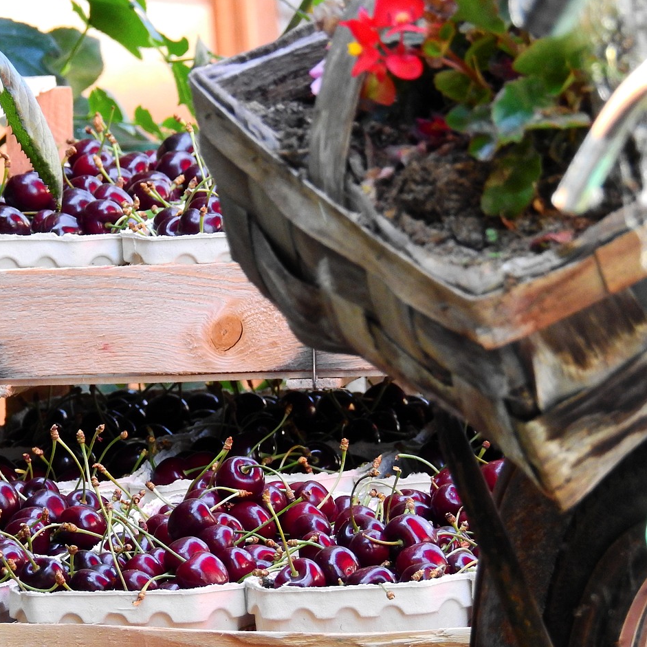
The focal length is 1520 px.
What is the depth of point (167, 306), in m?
0.843
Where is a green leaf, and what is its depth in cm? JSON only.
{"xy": [27, 122], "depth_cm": 73.0}
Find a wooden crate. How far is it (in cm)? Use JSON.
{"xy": [78, 297], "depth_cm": 84.7}
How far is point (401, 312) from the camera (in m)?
0.450
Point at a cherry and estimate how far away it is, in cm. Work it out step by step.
Location: (201, 571)
Opposite edges: (176, 574), (226, 568)
Span in pixels = sqrt((226 - 176)^2 + (574 - 568)^2) = 50 px
Actual span: about 2.5 cm
Distance from the camera = focal length * actual span / span in pixels = 1520 * 2.5 / 50 = 76.0 cm
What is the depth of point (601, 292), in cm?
43.8
